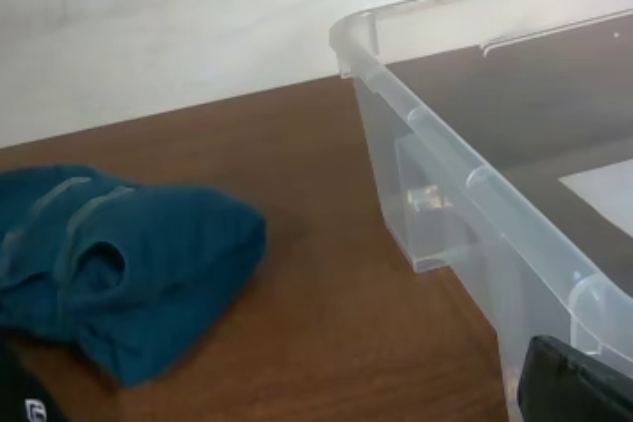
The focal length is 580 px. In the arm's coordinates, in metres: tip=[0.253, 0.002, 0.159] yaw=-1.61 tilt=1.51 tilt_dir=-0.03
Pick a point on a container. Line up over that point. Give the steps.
Container: pixel (535, 81)
Where the gripper would land: below the image
Gap right in the image: about 0.174 m
Gap up in the image: about 0.289 m
Image right, in the arm's axes = (cos(yaw), sin(yaw)) = (cos(-1.61), sin(-1.61)) = (-0.039, -0.999)
Image up, in the arm's axes = (-sin(yaw), cos(yaw)) = (0.999, -0.039)
Move = gap right * image right + gap up * image up = 0.174 * (-0.039, -0.999) + 0.289 * (0.999, -0.039) = (0.282, -0.185) m
Target = tip + move = (0.253, 0.002) + (0.282, -0.185) = (0.535, -0.183) m
Distance to move = sqrt(0.282^2 + (-0.185)^2) = 0.337 m
Lined up before the move (within 0.02 m)? 0.337 >= 0.02, so no
